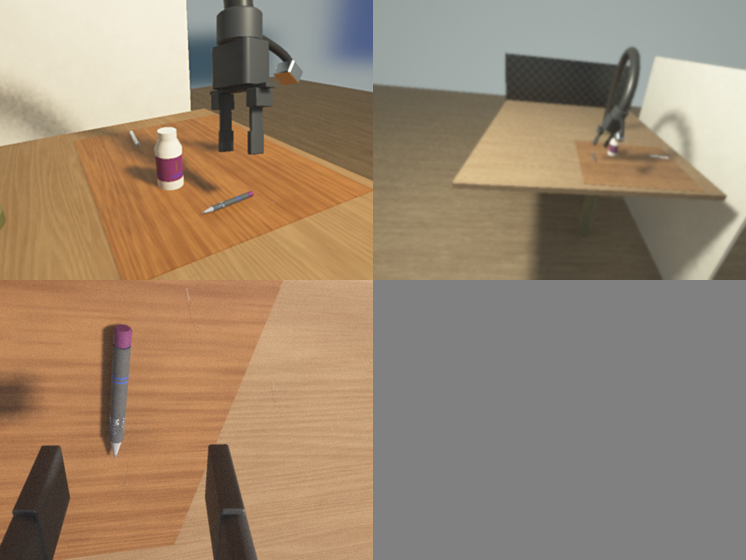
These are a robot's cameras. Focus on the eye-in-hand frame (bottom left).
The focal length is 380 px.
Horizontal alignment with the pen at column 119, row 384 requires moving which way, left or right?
left

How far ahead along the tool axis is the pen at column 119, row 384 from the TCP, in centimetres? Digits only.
6.7

